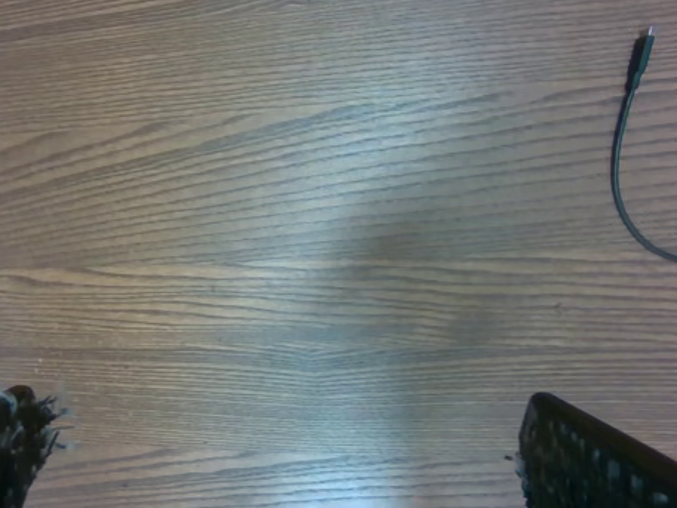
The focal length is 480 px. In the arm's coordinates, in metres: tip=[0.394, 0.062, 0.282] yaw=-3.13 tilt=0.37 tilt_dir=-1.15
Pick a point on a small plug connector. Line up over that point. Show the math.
Small plug connector: pixel (645, 42)
Going straight down, the gripper lands at: (348, 250)
Gap right in the picture ≈ 0.201 m
Gap up in the picture ≈ 0.150 m
Picture right, in the arm's axes = (cos(yaw), sin(yaw)) = (cos(-3.13), sin(-3.13)) = (-1.000, -0.012)
Picture up, in the arm's axes = (-sin(yaw), cos(yaw)) = (0.012, -1.000)
Move = gap right · picture right + gap up · picture up = 0.201 · (-1.000, -0.012) + 0.150 · (0.012, -1.000) = (-0.199, -0.152) m
Goal = tip + move = (0.394, 0.062) + (-0.199, -0.152) = (0.195, -0.090) m
Distance to move = √((-0.199)² + (-0.152)²) = 0.250 m
Lined up to begin with (within 0.02 m)? 0.250 ≥ 0.02, so no
